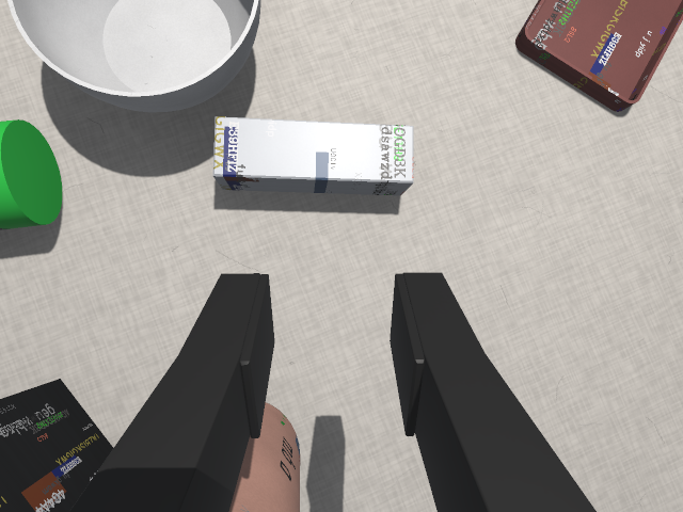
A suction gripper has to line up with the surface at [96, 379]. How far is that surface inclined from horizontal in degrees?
0
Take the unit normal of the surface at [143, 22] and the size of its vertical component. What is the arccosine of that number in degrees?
0
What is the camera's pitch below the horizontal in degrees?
83
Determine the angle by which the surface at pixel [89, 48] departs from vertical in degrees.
38
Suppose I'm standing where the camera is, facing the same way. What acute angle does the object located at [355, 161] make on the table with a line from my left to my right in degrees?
1
